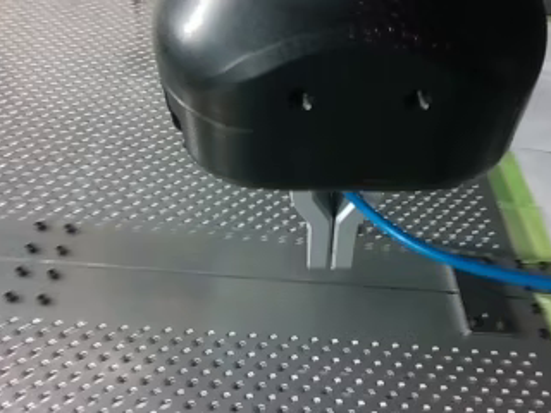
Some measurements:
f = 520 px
Compute the norm of the vector from the surface at (93,363) to the surface at (40,314).
3 inches.

Not the pixel distance, the real one: how far is the surface at (174,382) from the surface at (544,351)?
14 inches.

Where along the depth axis is the surface at (40,314), counting from the camera?
20 inches.

Depth to the surface at (188,319), please.
20 inches.

How far apart, point to point, are the surface at (119,338) and the surface at (400,384)?
10 inches.

Checking: how far is the surface at (93,363) from my camera right now?
18 inches.

